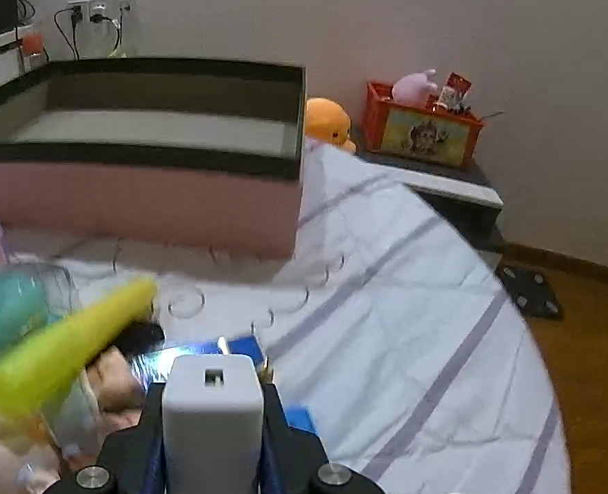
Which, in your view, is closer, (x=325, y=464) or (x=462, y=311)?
(x=325, y=464)

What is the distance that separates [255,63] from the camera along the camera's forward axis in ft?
1.264

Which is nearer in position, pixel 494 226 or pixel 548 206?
pixel 494 226

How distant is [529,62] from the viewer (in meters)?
1.192

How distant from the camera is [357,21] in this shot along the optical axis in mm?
1156

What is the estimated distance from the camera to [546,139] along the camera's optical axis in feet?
4.393

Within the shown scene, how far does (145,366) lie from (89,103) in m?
0.352

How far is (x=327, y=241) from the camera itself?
0.813 ft

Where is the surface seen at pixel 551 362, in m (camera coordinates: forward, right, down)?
(1.193, 0.838, 0.340)

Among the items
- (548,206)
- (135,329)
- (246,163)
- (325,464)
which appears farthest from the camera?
(548,206)

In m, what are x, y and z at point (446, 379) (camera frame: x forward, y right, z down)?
(0.178, 0.066, 0.056)

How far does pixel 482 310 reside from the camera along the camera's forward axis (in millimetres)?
221

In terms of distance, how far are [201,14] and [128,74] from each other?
0.932 meters

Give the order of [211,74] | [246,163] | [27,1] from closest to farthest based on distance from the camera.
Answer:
[246,163] < [211,74] < [27,1]

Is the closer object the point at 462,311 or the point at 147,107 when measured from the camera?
the point at 462,311

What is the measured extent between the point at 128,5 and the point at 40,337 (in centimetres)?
133.8

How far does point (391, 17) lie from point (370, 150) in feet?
1.428

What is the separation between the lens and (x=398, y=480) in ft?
0.447

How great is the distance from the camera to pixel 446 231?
28.2 cm

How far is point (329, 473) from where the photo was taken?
2.96 inches

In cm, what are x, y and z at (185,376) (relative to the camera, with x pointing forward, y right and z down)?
(9.4, -2.7, 3.0)

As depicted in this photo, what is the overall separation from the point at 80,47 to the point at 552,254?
1.945 m

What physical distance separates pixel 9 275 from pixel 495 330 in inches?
9.37
